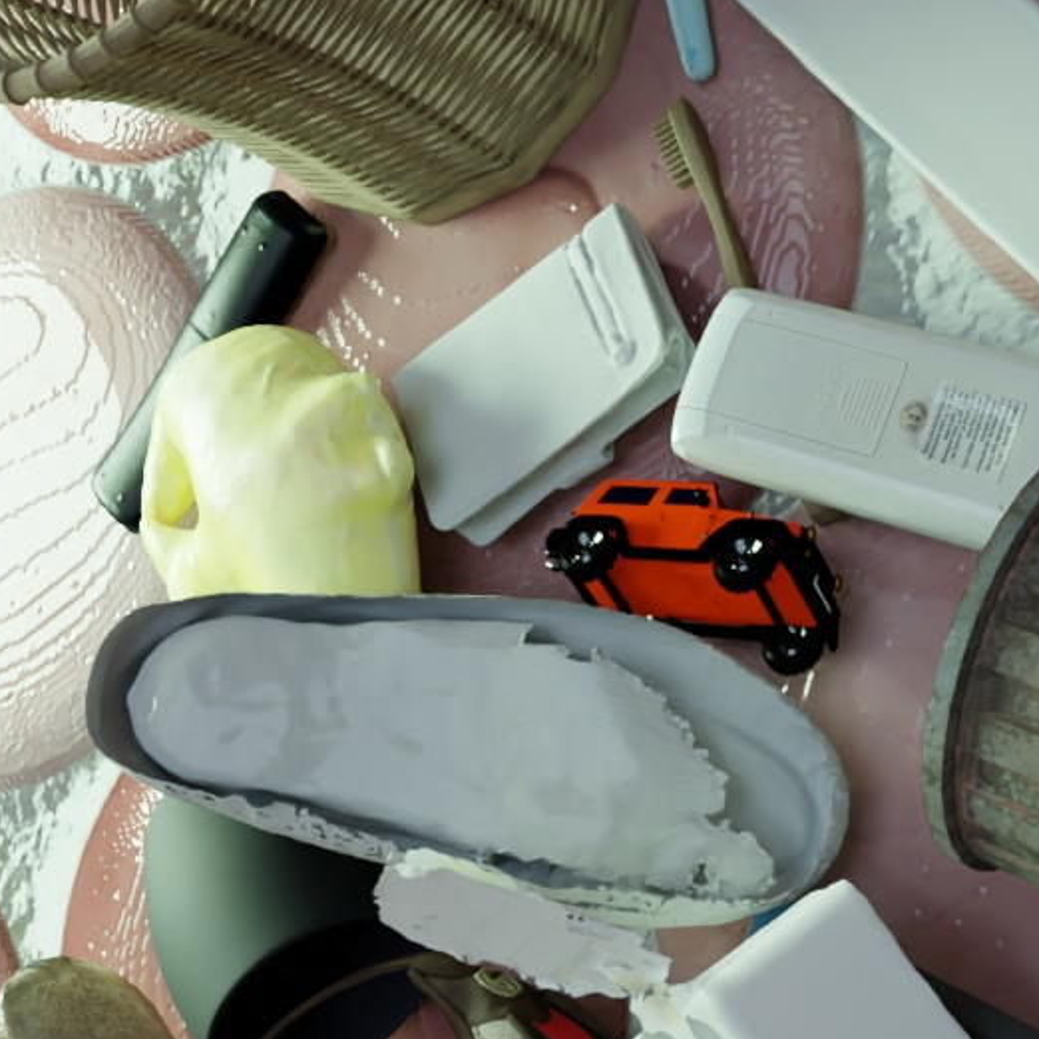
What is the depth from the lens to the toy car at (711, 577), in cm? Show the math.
Edge pixels: (546, 535), (837, 642)
Physical span across the view ≈ 10.0 cm
Span in pixels = √((837 - 546)² + (642 - 535)²) = 310 px
Focal length ≈ 1830 px
Depth = focal length × physical span / span in pixels = 1830 × 10.0 / 310 = 59.0 cm
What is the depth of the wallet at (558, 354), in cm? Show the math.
Edge pixels: (417, 486), (669, 289)
Physical span across the view ≈ 11.4 cm
Span in pixels = √((669 - 417)² + (486 - 289)²) = 320 px
Depth = focal length × physical span / span in pixels = 1830 × 11.4 / 320 = 65.2 cm
